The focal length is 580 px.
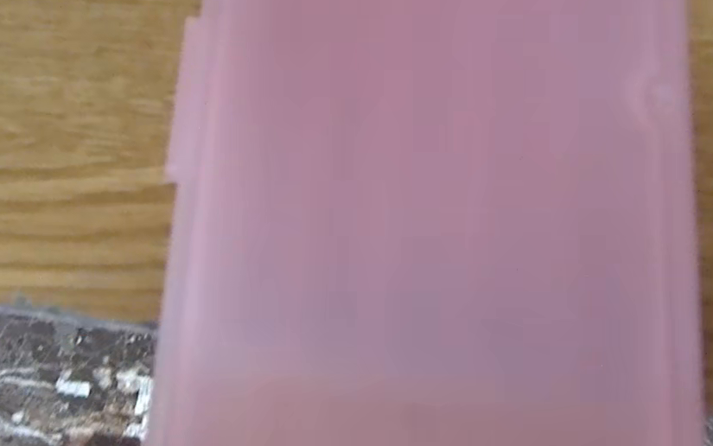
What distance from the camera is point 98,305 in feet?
0.359

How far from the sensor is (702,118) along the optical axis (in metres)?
0.098

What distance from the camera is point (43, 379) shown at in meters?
0.295

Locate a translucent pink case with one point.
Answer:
[436, 70]

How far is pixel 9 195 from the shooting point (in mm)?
118
